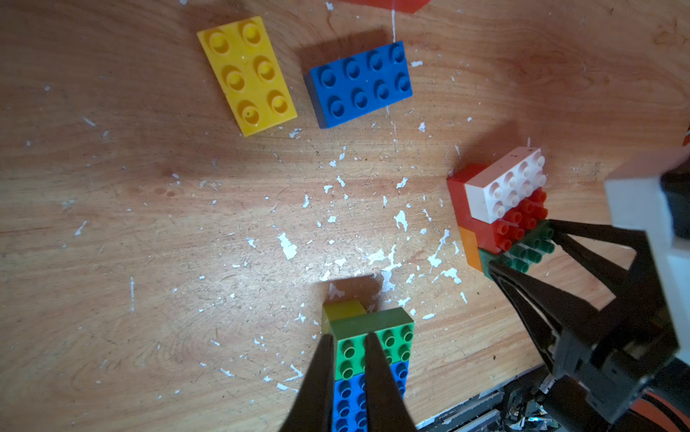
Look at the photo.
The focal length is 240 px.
- Viewed from the camera, which direction does the lime-green studded plastic brick at pixel (391, 323) move if it trades places with the yellow brick at pixel (235, 44): right or left?
- Left
- If a tool sweeps the lime-green studded plastic brick at pixel (391, 323) leftward in the camera image, does the lime-green studded plastic brick at pixel (391, 323) get closer to the yellow brick at pixel (235, 44)?
- Yes
- If the picture were flipped upside down, would the yellow brick at pixel (235, 44) be below the lime-green studded plastic brick at pixel (391, 323)?
- Yes
- Would it be incorrect to say the lime-green studded plastic brick at pixel (391, 323) sits farther from the lens than the yellow brick at pixel (235, 44)?
- No
- Suppose someone stood far beyond both objects, looking straight back toward the camera. Which would be nearer to them, the lime-green studded plastic brick at pixel (391, 323) or the yellow brick at pixel (235, 44)?
- The lime-green studded plastic brick
- In OpenGL-style texture coordinates with v = 0 at the bottom of the image, which has the smaller v, the yellow brick at pixel (235, 44) or the lime-green studded plastic brick at pixel (391, 323)?
- The lime-green studded plastic brick
